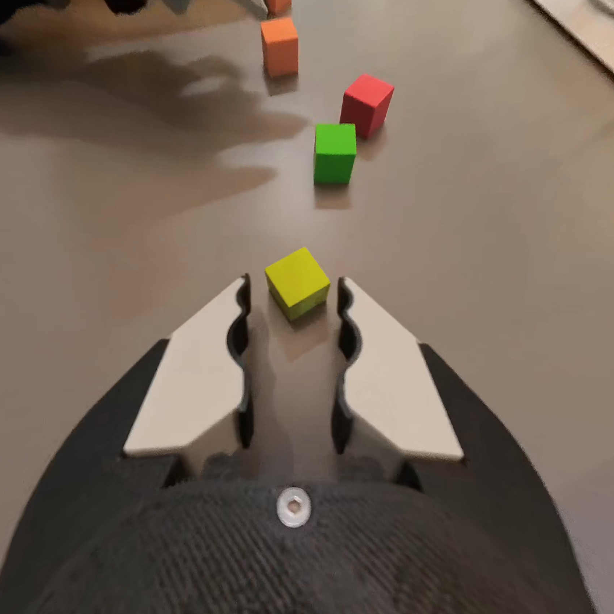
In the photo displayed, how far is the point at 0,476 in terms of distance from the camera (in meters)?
0.139

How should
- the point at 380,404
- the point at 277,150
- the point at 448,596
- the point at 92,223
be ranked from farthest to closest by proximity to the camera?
the point at 277,150 > the point at 92,223 > the point at 380,404 > the point at 448,596

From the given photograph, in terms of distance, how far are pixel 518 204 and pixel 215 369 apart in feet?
0.734

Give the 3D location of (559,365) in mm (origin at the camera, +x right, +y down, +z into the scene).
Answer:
(137, 32, 166)

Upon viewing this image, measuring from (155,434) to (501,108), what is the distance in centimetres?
30.8

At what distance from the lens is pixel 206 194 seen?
19.9cm

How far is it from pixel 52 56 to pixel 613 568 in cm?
49.5

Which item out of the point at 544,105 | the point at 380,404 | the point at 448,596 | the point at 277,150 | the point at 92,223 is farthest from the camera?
the point at 544,105

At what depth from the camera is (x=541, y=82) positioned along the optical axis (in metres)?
0.242

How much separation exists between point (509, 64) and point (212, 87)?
246 millimetres

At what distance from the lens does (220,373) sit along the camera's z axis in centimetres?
7.9

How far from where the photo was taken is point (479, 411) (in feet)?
0.239

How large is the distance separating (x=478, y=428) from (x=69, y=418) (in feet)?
0.607

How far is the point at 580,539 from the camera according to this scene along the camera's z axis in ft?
0.457

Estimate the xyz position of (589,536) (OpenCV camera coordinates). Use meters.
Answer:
(0.128, 0.105, 0.140)

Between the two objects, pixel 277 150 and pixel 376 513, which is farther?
pixel 277 150

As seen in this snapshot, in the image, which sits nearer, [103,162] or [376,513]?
[376,513]

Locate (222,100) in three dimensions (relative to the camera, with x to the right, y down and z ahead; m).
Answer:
(-0.068, -0.164, 0.228)

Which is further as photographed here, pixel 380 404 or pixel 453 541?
pixel 380 404

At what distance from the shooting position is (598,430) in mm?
155

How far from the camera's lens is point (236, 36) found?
255mm

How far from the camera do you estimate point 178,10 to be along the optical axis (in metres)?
0.181

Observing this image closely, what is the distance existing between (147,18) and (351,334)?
35.5cm
